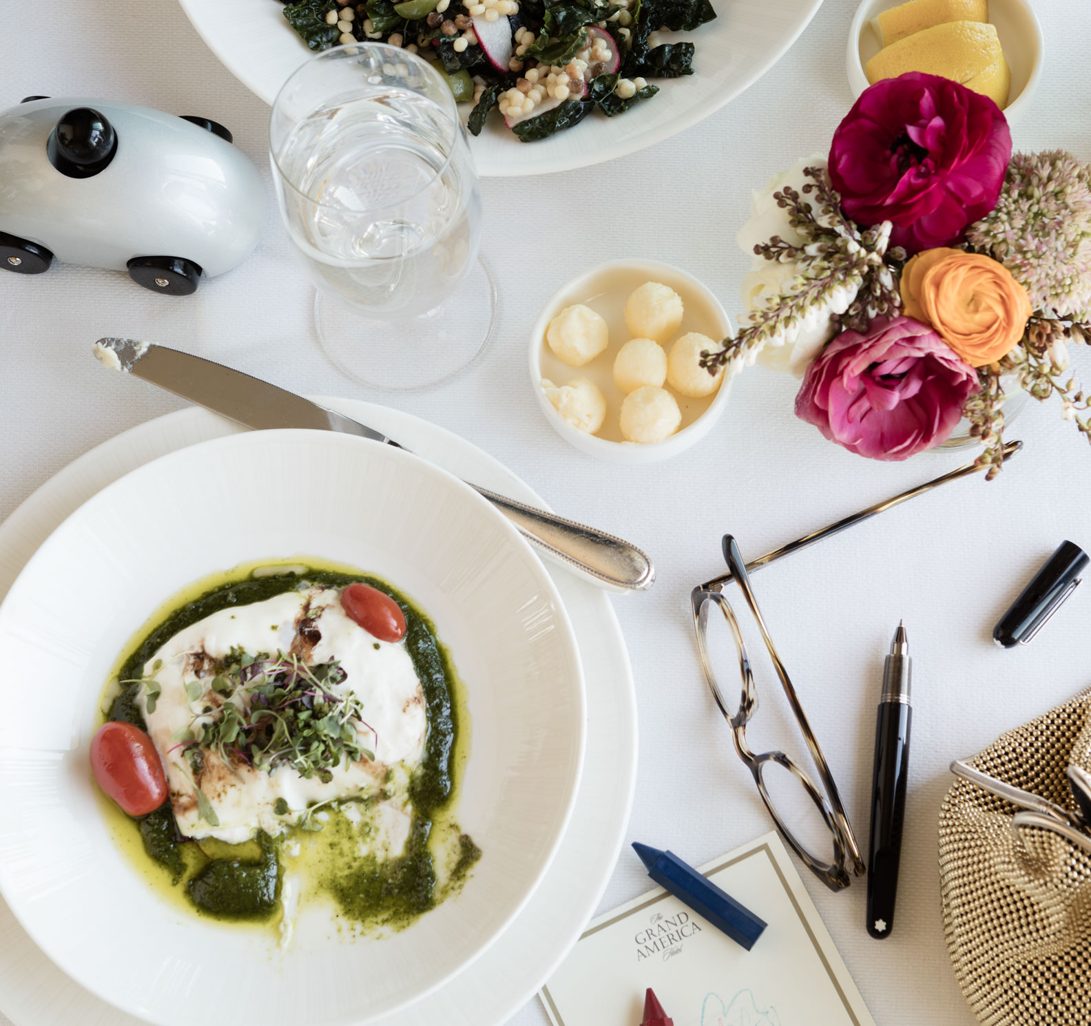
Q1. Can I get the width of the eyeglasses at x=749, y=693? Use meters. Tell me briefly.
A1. About 0.122 metres.

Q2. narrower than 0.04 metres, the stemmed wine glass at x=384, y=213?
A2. no

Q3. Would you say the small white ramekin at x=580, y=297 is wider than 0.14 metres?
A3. no

